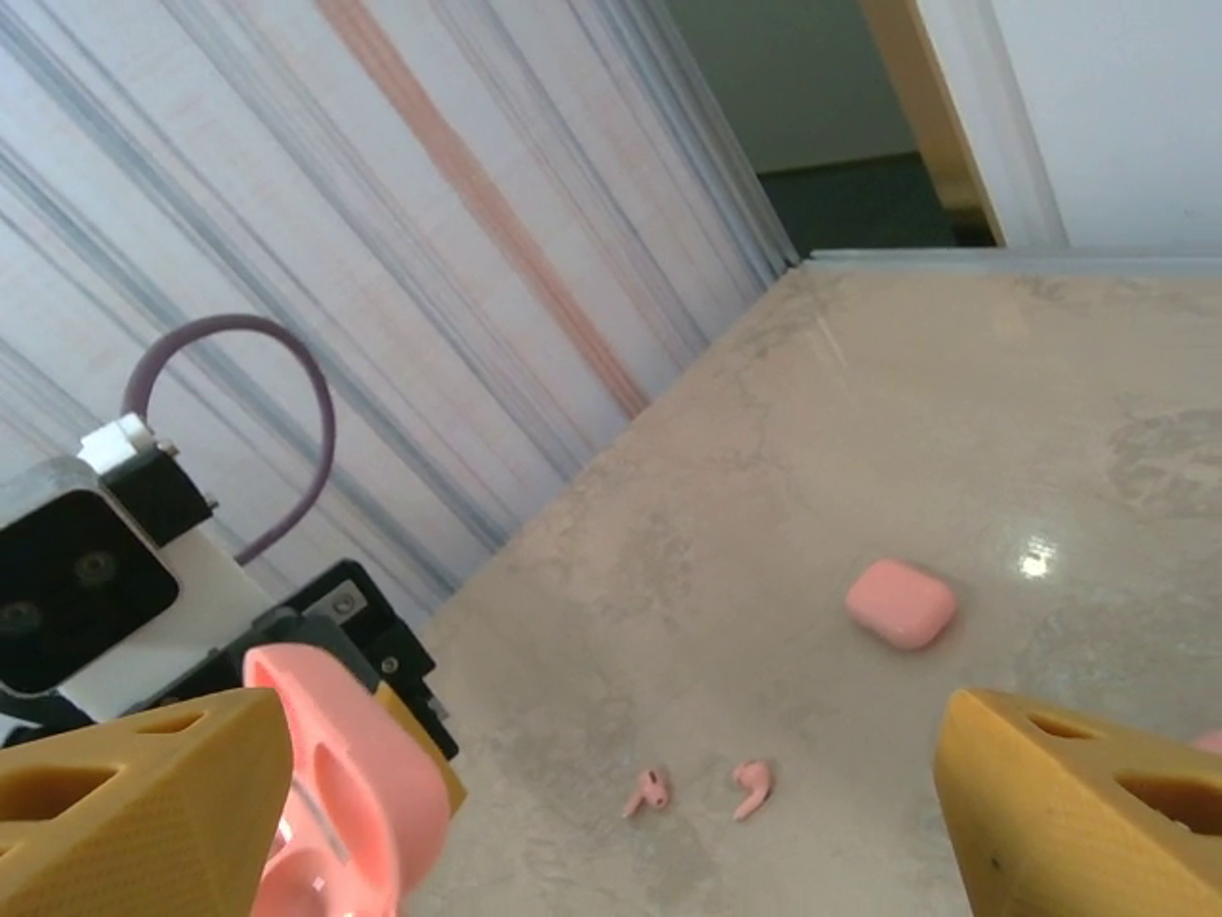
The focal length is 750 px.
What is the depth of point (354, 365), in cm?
74.4
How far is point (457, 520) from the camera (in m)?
0.825
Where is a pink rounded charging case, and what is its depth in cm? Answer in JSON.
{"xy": [367, 807], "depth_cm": 10.9}
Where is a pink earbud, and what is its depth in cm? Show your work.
Pixel: (753, 774)
Edges: (753, 761), (753, 812)
Apparent span = 812 − 761 = 51 px
Physical span ≈ 2.6 cm
Distance from the camera = focal length × physical span / apparent span = 750 × 2.6 / 51 = 38.2 cm
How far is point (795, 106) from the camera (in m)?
3.147
